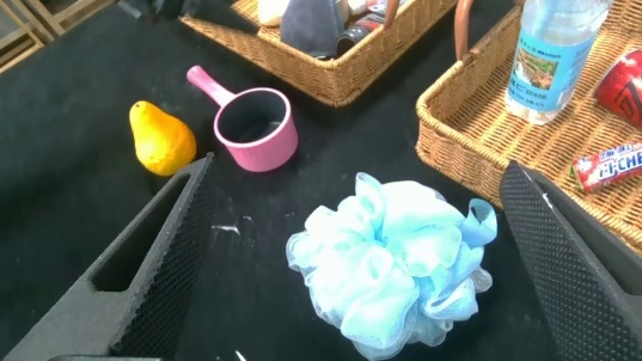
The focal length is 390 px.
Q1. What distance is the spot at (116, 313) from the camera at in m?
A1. roughly 0.075 meters

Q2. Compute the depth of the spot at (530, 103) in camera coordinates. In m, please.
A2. roughly 0.395 meters

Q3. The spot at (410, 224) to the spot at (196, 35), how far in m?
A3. roughly 0.530 meters

